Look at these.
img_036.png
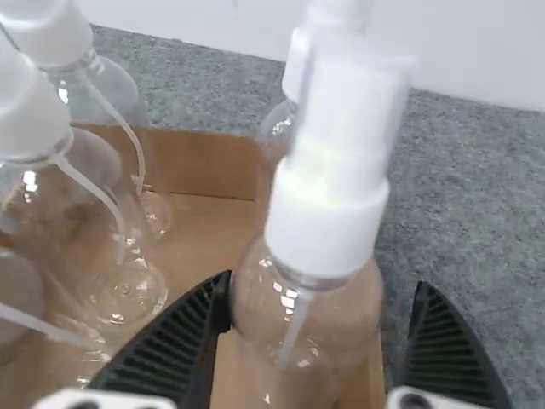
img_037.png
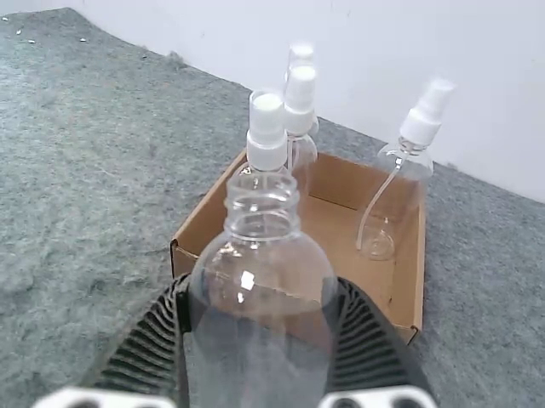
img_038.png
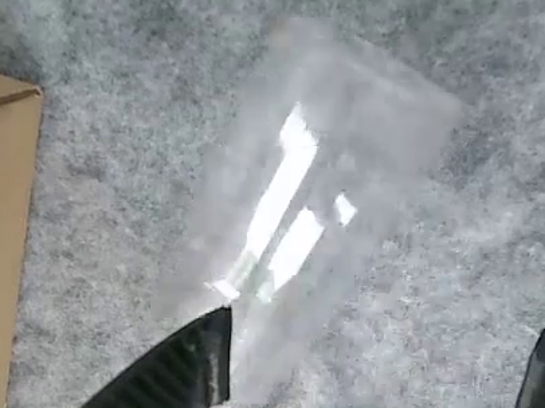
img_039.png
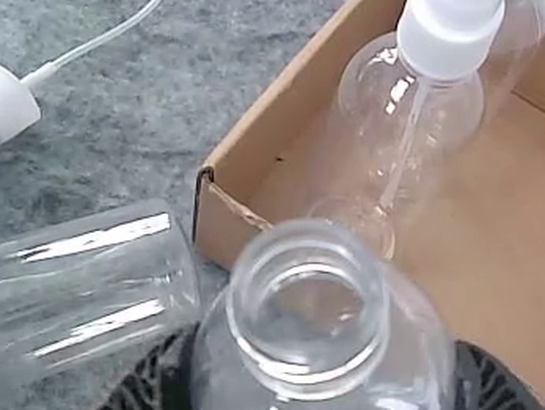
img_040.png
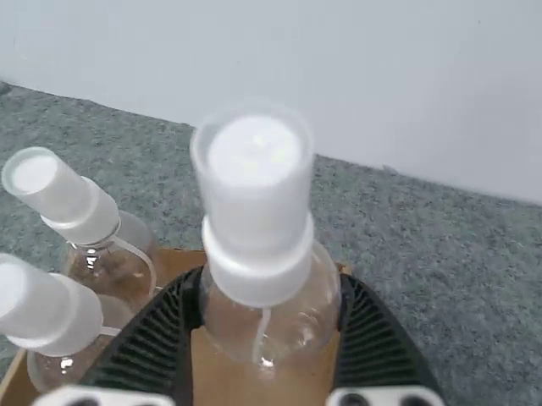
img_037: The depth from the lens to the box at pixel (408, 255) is 0.28 m.
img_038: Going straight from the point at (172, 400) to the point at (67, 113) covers 0.10 m.
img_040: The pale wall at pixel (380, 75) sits 0.28 m from the camera.
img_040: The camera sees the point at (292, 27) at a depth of 0.27 m.
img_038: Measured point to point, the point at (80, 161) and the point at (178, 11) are 0.05 m apart.
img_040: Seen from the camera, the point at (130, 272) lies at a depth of 0.17 m.
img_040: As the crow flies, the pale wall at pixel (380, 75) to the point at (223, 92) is 0.13 m.
